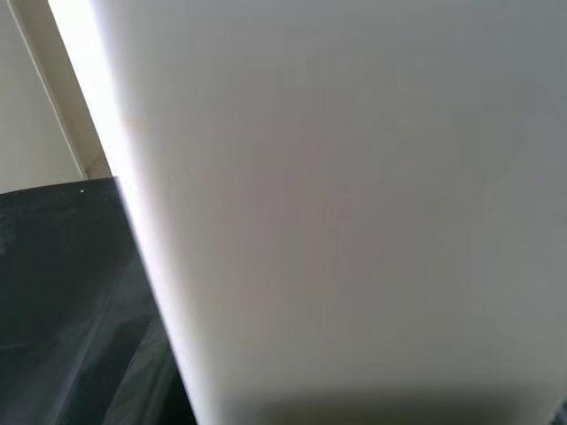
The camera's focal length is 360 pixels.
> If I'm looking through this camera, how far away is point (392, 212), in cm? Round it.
3 cm
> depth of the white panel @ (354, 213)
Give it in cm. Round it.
3 cm
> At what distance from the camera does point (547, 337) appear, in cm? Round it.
4 cm
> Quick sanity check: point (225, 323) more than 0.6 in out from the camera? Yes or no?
yes
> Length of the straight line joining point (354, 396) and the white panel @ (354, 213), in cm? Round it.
3 cm
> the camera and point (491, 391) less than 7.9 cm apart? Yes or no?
yes
